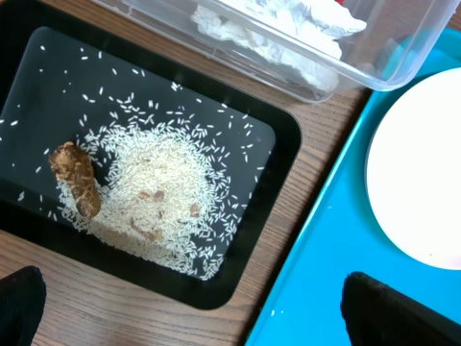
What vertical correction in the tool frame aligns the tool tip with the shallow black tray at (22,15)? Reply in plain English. I'd say 7.7 cm up.
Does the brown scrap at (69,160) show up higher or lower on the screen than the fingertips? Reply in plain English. The brown scrap at (69,160) is higher in the picture.
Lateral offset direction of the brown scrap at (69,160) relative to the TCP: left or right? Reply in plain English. That's left.
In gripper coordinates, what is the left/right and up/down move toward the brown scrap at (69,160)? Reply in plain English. Move the gripper 10.8 cm to the left and 3.6 cm down.
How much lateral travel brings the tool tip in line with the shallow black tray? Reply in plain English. Close to 14.5 cm to the left.
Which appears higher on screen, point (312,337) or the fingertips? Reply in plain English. In the photo, the fingertips appear higher than point (312,337).
